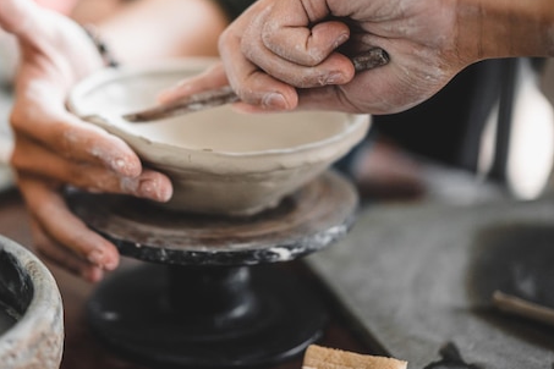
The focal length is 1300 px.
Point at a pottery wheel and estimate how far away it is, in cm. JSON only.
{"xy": [223, 232], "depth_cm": 70.9}
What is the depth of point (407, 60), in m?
0.682
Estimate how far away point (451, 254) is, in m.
0.821
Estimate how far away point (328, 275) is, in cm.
79.3
